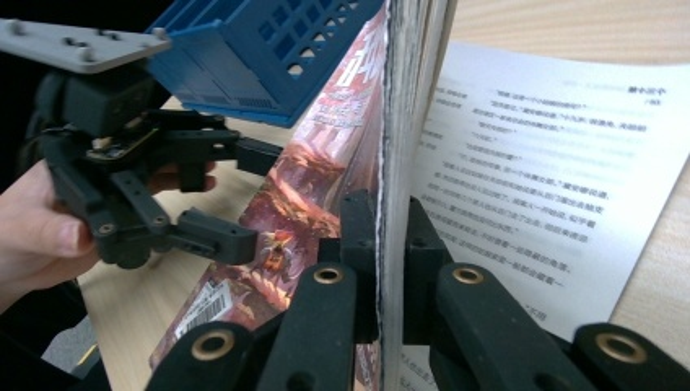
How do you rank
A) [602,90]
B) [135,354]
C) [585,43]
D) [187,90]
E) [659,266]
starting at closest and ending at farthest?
[659,266]
[602,90]
[585,43]
[135,354]
[187,90]

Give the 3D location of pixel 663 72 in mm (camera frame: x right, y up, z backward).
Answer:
(143, 55, -157)

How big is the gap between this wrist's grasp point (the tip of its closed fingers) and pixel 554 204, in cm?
8.8

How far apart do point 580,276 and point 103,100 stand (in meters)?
0.226

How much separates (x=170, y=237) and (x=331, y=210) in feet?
0.272

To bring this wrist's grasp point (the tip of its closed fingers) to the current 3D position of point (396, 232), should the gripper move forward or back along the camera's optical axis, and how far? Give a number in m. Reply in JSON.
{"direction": "back", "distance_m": 0.036}

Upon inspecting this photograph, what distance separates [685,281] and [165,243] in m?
0.214

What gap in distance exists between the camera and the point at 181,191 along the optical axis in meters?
0.245

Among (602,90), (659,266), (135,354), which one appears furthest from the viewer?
(135,354)

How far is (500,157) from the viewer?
17.5 centimetres

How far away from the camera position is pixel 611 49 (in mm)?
178

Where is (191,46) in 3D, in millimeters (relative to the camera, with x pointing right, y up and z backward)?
(-124, 120, -284)

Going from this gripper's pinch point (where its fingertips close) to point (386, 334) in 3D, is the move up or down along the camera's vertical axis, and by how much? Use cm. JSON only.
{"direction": "down", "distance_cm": 2.4}

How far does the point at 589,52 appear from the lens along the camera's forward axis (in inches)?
7.21

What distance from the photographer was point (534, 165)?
0.163 m

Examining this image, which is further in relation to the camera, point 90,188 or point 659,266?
point 90,188

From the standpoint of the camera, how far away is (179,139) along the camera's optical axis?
0.220 metres

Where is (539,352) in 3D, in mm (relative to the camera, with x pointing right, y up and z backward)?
(29, -23, -52)

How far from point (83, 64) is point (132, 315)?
0.578 feet

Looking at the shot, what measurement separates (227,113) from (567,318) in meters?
0.336

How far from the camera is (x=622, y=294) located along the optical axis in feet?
0.393

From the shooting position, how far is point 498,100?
7.73 inches

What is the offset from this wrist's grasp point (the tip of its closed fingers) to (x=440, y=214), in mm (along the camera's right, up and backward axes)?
(38, -3, -62)

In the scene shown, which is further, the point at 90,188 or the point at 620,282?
the point at 90,188

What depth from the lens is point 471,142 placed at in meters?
0.190

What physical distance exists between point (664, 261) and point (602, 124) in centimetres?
6.7

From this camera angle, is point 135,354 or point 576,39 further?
point 135,354
